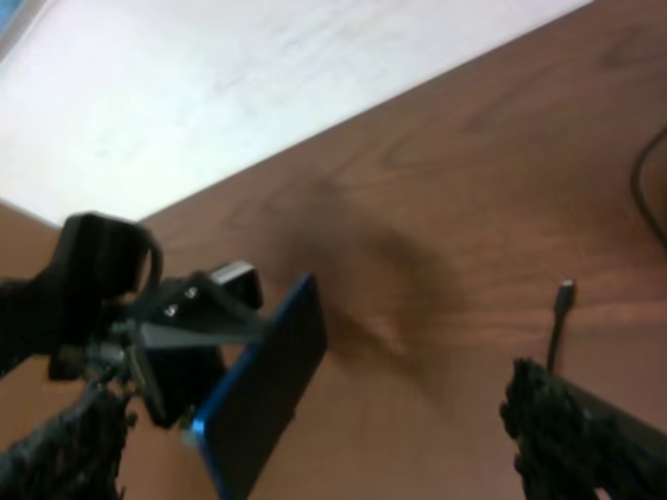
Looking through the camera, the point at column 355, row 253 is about 52.7cm away.
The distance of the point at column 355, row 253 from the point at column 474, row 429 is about 22.9cm.
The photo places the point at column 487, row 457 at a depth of 35.3cm.
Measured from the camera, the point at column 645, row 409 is 31.4cm away.
